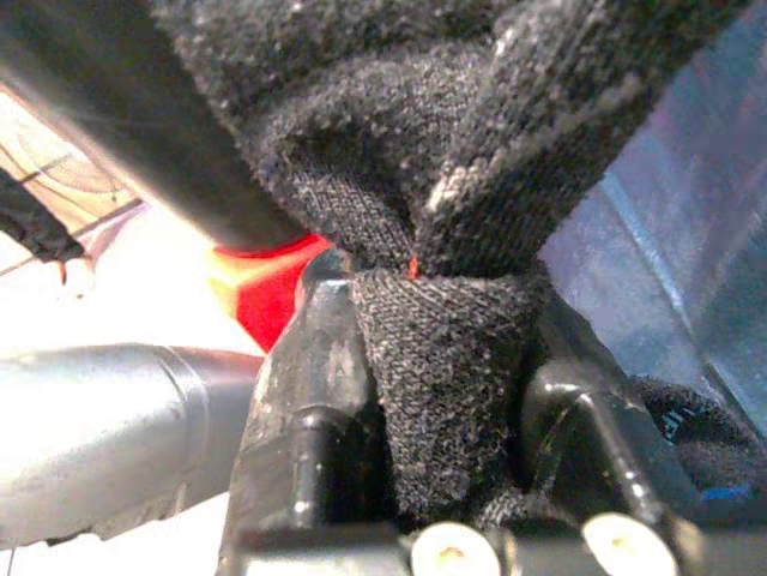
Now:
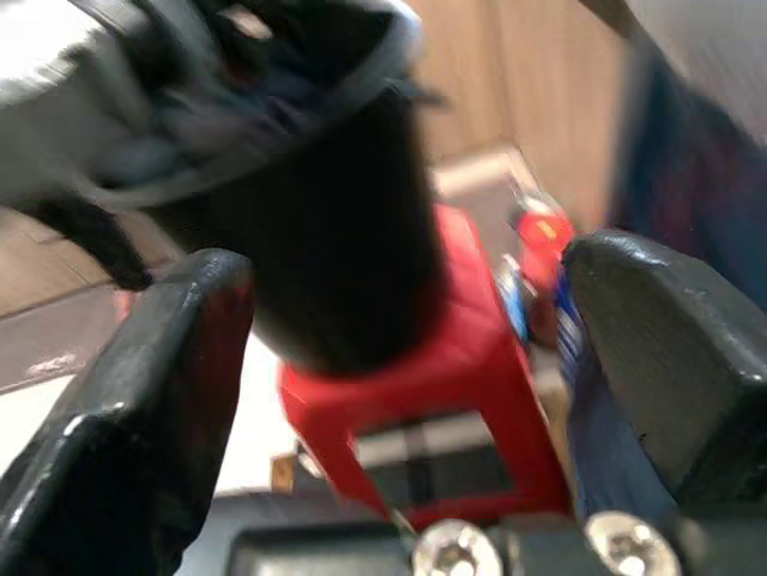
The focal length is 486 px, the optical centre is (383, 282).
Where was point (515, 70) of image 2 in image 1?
out of view
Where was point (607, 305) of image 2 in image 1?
on the gripper
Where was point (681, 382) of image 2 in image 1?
on the gripper
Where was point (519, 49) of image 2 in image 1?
out of view
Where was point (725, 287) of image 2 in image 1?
on the gripper
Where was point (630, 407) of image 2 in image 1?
on the gripper
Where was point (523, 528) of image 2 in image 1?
on the gripper
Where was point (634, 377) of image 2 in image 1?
on the gripper
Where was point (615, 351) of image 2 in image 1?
on the gripper
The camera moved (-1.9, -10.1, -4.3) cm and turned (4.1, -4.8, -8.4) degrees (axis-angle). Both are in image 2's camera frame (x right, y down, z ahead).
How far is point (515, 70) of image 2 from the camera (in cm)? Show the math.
Match in image 1: out of view, so can't triangulate
Depth by eye: about 120.4 cm
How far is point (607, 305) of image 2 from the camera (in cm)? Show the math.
Match in image 1: it moves with the camera, so can't triangulate
Depth by eye: about 8.8 cm
